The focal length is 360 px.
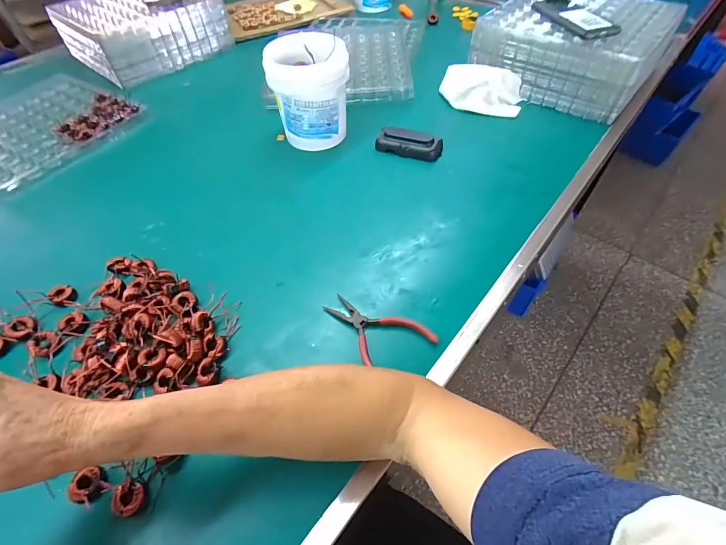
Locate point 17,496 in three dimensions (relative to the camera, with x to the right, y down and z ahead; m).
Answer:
(-0.268, 0.174, 0.282)

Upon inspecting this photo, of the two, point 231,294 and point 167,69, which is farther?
point 167,69

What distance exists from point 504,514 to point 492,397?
3.148 feet

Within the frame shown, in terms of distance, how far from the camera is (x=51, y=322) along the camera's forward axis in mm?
420

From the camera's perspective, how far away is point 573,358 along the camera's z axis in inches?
43.90

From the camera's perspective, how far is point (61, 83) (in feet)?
2.504

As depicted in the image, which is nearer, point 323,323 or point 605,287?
point 323,323

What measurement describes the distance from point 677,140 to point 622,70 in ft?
4.638

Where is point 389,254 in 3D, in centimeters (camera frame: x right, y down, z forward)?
(3.5, -2.4, 47.3)

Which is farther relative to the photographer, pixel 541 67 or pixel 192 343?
pixel 541 67

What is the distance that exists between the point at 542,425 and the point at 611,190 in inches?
40.31

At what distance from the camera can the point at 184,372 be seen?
1.183 ft

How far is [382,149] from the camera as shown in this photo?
0.604m

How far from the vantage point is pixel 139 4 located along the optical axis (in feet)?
2.596

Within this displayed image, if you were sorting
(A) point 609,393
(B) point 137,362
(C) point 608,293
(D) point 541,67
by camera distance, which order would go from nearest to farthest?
1. (B) point 137,362
2. (D) point 541,67
3. (A) point 609,393
4. (C) point 608,293

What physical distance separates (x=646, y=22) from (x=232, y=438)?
34.40 inches

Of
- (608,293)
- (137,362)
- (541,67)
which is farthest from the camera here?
(608,293)

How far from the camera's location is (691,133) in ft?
5.196

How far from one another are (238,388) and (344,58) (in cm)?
50.2

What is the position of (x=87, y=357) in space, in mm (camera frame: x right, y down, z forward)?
(-277, 86, 366)

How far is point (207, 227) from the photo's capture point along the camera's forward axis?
510 mm

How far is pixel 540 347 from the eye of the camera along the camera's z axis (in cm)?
114.6

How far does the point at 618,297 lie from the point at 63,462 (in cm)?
146.3
